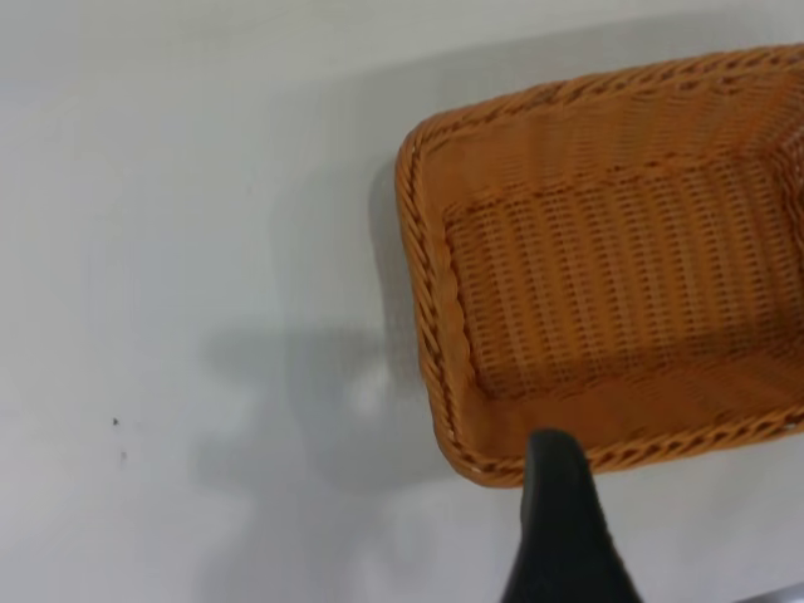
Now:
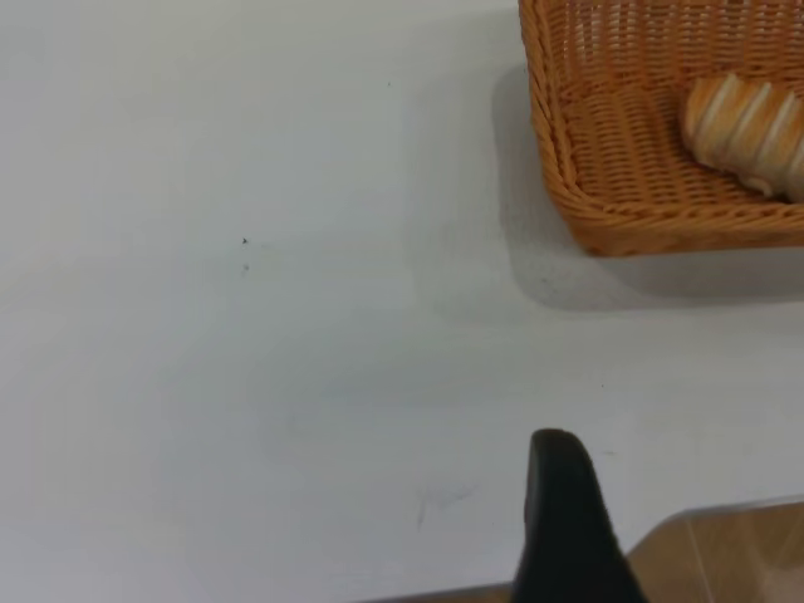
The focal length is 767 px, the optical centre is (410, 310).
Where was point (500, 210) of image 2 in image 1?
[387, 356]
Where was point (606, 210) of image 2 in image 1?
[496, 470]
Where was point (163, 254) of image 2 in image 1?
[23, 449]
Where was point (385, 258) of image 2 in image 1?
[270, 427]
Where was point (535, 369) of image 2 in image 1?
[431, 538]
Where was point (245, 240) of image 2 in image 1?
[116, 421]
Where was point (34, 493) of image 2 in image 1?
out of view
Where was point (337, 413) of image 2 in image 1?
out of view
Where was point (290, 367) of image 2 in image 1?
[188, 566]
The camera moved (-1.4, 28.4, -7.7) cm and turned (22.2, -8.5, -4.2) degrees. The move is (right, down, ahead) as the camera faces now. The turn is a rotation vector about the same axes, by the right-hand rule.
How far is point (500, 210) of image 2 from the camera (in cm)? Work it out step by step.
Same point in image 1: (387, 356)
Lens distortion: small
With the camera's turn undone = (387, 356) rotated by (-22.2, 8.5, 4.2) degrees = (491, 682)
Parallax in y = 682 − 210 = 472 px
Pixels from centre = 682 − 310 = 372 px
Depth = (focal length × move down − pixels from centre × move ahead) / parallax = (767 × 28.4 − 372 × (-7.7)) / 472 = (21782.8 − (-2864.4)) / 472 = 24647.2 / 472 = 52.2 cm
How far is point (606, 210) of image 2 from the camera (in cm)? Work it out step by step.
Same point in image 1: (496, 470)
Lens distortion: small
With the camera's turn undone = (496, 470) rotated by (-22.2, 8.5, 4.2) degrees = (616, 851)
Parallax in y = 851 − 210 = 641 px
Pixels from centre = 851 − 310 = 541 px
Depth = (focal length × move down − pixels from centre × move ahead) / parallax = (767 × 28.4 − 541 × (-7.7)) / 641 = (21782.8 − (-4165.7)) / 641 = 25948.5 / 641 = 40.5 cm
